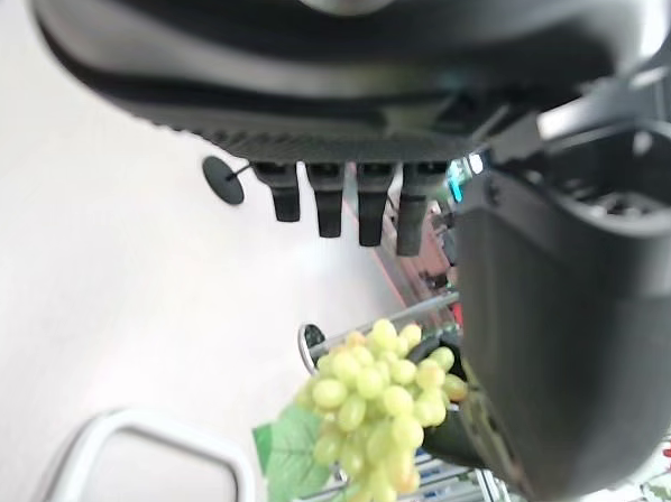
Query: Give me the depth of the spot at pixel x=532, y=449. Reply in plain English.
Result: It's about 7.5 centimetres away.
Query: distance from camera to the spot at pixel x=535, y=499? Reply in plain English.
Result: About 8.6 centimetres from the camera.
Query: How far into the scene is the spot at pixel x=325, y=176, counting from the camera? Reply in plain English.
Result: It's roughly 12.9 centimetres from the lens.
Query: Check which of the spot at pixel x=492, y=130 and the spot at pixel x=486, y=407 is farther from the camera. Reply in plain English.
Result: That's the spot at pixel x=486, y=407.
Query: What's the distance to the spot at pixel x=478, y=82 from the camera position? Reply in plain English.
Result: The spot at pixel x=478, y=82 sits about 5.0 centimetres away.
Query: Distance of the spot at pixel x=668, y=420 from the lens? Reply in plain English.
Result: That's 6.1 centimetres.
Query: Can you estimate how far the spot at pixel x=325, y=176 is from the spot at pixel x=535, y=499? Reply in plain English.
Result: 11.8 centimetres
